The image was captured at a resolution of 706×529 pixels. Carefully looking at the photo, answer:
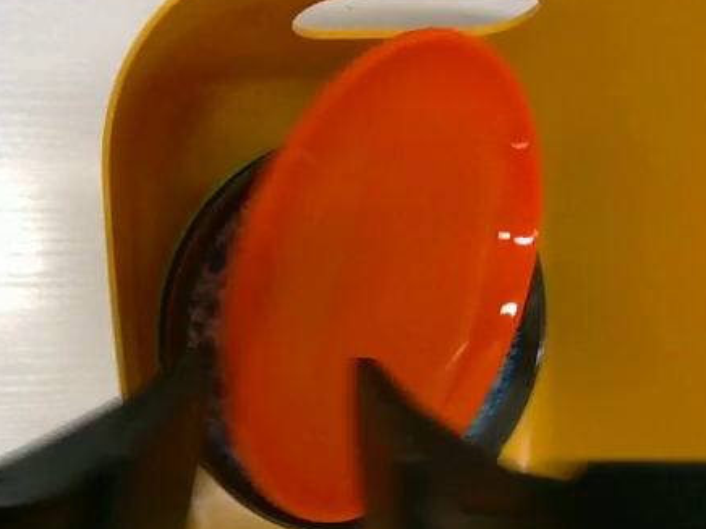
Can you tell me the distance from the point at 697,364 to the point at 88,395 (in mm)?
235

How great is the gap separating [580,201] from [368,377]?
0.182 meters

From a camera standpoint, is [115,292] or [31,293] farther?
[31,293]

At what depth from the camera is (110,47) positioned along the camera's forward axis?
0.238m

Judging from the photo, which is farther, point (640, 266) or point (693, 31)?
point (640, 266)

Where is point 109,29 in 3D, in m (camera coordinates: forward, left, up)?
(0.237, 0.092, 0.089)

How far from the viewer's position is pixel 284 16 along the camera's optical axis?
0.192 meters

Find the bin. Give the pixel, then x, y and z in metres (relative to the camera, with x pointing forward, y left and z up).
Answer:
[692, 225], at (0.238, -0.122, 0.014)

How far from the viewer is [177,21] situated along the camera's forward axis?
154mm

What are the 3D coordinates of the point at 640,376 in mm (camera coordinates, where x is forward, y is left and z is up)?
(268, -118, -46)

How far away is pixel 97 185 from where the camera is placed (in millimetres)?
241

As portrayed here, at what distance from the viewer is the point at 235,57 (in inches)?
8.74

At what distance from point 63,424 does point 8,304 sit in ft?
0.173

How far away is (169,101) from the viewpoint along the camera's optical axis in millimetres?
224

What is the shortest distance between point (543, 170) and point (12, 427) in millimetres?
252

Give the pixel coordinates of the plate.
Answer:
[384, 259]

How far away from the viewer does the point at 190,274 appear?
213 mm

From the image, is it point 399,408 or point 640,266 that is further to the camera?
point 640,266

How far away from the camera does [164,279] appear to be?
0.722 feet
